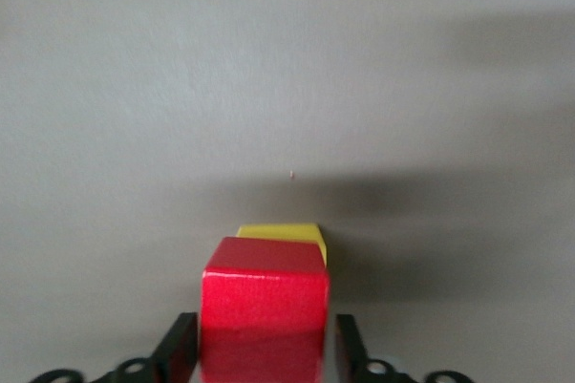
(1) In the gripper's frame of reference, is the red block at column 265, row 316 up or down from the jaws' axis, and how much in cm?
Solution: Up 1.4 centimeters.
